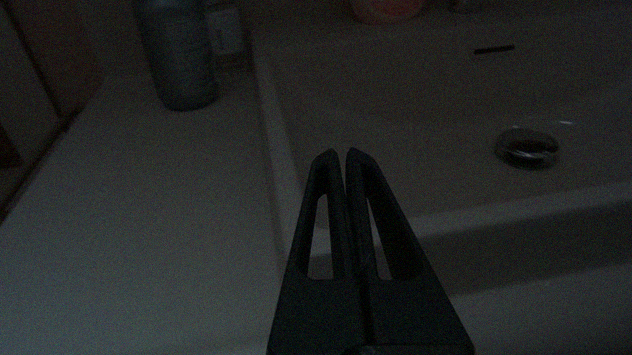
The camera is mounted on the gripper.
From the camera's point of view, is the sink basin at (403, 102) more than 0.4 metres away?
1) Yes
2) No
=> 1
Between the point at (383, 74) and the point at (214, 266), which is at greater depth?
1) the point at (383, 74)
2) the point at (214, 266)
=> 1
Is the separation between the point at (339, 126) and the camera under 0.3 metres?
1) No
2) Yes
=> 1
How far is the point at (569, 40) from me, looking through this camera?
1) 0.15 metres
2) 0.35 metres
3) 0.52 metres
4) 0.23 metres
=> 3
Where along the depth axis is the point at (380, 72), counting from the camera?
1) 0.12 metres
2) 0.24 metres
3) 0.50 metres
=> 3
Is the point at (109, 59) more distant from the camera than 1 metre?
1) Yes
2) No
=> 2
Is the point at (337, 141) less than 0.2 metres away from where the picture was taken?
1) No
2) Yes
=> 1
